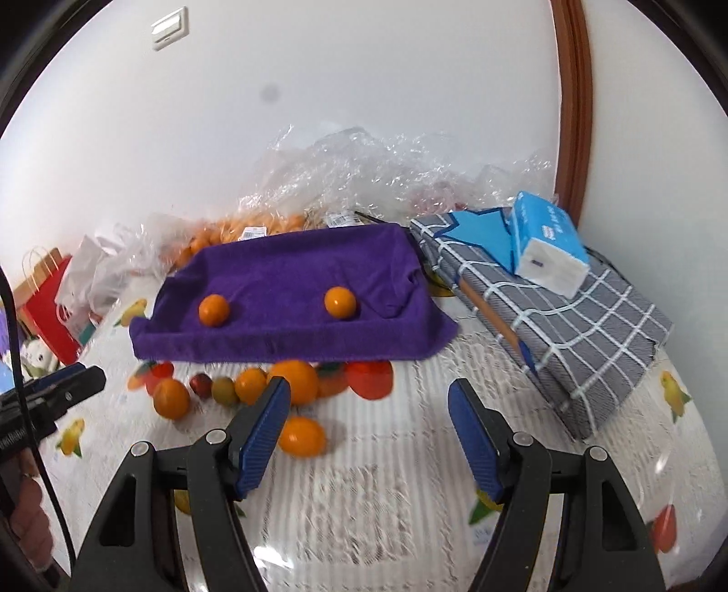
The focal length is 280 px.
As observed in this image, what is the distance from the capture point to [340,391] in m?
0.238

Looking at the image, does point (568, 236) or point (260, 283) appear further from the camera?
point (260, 283)

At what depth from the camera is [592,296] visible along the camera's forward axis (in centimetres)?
27.2

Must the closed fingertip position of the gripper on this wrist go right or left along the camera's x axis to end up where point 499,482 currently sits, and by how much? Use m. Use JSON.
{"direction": "right", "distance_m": 0.035}

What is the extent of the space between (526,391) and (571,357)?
0.051m

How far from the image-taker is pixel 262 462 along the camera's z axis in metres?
0.077

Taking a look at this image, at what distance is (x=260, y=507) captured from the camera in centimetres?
15.7

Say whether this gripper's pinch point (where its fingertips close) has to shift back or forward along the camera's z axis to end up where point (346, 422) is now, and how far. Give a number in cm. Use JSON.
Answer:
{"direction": "forward", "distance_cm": 8.5}

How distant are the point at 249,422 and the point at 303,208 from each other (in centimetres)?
44.2

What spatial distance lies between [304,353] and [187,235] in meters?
0.374

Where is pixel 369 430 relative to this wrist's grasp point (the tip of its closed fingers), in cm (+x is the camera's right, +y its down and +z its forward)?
(-0.1, 5.8, 7.8)

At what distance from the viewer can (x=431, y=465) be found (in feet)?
0.589

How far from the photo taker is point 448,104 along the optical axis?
0.402 metres

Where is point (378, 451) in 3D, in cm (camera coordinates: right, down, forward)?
(0.7, 10.7, 19.3)

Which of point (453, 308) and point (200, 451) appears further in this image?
point (453, 308)

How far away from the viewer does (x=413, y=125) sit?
0.431 metres

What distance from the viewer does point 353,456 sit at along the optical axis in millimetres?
191

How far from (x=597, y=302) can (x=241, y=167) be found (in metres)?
0.631

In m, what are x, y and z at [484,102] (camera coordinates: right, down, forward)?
(0.221, -0.397, 0.394)

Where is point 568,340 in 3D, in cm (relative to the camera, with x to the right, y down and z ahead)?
(19.0, 2.9, 21.8)

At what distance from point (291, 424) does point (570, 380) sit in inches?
8.50

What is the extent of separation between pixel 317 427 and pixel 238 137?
20.69 inches

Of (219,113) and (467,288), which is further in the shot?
(219,113)

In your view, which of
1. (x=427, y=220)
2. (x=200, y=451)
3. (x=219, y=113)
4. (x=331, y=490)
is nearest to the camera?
(x=200, y=451)

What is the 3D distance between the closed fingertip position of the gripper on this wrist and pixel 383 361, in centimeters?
13.0

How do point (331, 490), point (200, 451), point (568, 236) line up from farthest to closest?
1. point (568, 236)
2. point (331, 490)
3. point (200, 451)

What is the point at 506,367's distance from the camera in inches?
9.30
